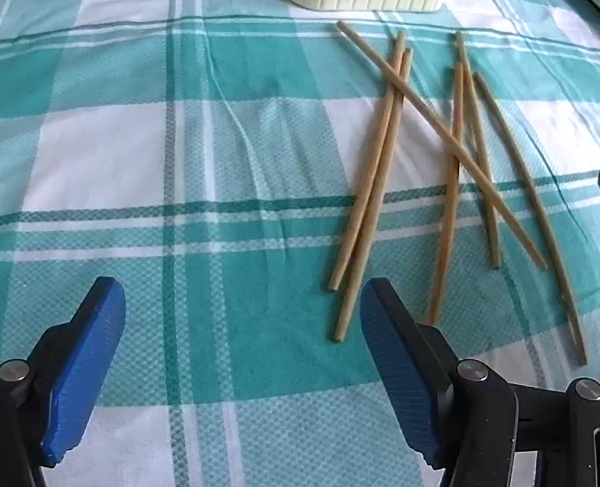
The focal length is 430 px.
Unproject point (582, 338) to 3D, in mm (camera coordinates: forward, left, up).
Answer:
(206, -164, -61)

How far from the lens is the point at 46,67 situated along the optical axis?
9.61 inches

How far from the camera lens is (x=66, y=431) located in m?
0.067

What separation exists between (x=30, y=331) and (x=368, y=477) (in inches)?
6.32

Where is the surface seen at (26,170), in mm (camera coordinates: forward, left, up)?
(204, 153, 37)

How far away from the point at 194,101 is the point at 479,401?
23.3 centimetres

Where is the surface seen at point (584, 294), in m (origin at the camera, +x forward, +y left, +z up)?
(0.226, -0.179, -0.039)

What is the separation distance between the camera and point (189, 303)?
188mm

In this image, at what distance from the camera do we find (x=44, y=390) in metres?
0.067

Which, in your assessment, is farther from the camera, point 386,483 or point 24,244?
point 24,244

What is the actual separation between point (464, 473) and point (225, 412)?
0.127 metres

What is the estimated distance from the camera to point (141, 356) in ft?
0.563

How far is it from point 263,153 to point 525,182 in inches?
6.97

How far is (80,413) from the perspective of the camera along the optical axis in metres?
0.076

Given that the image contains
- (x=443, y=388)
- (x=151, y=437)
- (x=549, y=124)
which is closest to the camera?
(x=443, y=388)

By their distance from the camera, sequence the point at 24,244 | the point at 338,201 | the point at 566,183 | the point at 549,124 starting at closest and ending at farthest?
the point at 24,244 < the point at 338,201 < the point at 566,183 < the point at 549,124

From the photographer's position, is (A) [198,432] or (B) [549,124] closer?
(A) [198,432]

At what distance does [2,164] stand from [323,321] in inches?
7.79

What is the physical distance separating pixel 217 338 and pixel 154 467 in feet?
0.208

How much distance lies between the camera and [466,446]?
0.064 meters

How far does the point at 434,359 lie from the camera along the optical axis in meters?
0.086

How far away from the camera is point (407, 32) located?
1.073ft

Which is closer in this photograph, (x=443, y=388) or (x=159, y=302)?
(x=443, y=388)
